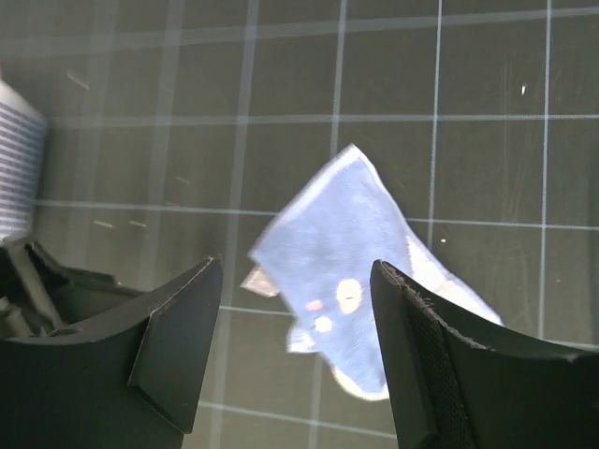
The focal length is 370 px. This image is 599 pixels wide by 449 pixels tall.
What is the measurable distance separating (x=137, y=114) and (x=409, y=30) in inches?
13.09

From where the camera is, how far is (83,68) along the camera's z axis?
0.47m

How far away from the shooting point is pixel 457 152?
369mm

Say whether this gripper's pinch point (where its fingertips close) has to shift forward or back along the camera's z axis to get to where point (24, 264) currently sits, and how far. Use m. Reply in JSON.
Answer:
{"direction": "forward", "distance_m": 0.054}

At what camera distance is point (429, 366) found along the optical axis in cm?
8.5

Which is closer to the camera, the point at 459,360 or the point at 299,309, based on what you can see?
the point at 459,360

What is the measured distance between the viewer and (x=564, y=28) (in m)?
0.36

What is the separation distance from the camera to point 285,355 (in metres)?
0.39

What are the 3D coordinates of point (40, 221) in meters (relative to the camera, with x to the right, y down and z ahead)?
(-0.335, -0.004, 0.467)

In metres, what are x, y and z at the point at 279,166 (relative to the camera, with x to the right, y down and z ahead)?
(-0.024, -0.063, 0.406)

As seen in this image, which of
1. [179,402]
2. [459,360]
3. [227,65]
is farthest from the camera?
[227,65]

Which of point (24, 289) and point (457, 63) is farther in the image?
point (457, 63)

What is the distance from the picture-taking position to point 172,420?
0.10m

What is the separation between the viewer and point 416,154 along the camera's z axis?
0.38 meters

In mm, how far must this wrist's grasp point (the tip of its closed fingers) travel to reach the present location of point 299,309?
199

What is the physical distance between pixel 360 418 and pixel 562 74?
39.5 cm

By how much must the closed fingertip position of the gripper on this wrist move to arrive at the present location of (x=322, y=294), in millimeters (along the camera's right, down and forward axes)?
(23, 46, 188)

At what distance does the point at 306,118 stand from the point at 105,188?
263 millimetres

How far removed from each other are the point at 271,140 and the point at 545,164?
27.8 centimetres

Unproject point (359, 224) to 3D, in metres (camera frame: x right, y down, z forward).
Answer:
(0.055, 0.000, 0.345)

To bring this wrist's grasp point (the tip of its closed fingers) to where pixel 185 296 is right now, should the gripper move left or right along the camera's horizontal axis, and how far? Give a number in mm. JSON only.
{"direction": "left", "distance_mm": 30}

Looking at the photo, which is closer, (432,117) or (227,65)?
(432,117)

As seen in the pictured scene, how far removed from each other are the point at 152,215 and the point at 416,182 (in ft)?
0.99

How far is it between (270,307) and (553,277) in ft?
0.91

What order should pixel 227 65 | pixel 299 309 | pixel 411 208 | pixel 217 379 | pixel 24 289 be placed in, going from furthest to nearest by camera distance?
pixel 227 65 > pixel 217 379 > pixel 411 208 > pixel 299 309 > pixel 24 289

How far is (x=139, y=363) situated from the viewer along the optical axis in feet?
0.25

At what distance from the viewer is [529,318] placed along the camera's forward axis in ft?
1.13
